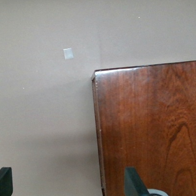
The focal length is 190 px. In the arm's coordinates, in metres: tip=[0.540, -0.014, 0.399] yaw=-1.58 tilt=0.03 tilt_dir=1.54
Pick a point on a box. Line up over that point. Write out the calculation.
Box: at (166, 130)
Where the gripper would land: (80, 111)
Error right in the image ≈ 0.166 m
Error up in the image ≈ -0.008 m
Image right, in the arm's axes = (cos(yaw), sin(yaw)) = (cos(-1.58), sin(-1.58)) = (-0.009, -1.000)
Image up, in the arm's axes = (-sin(yaw), cos(yaw)) = (1.000, -0.009)
Move = error right · image right + error up · image up = 0.166 · (-0.009, -1.000) + (-0.008) · (1.000, -0.009) = (-0.009, -0.166) m
Target = tip + move = (0.540, -0.014) + (-0.009, -0.166) = (0.531, -0.180) m
Length of the move = √((-0.009)² + (-0.166)²) = 0.166 m
Lined up already (within 0.02 m)? 0.166 ≥ 0.02, so no
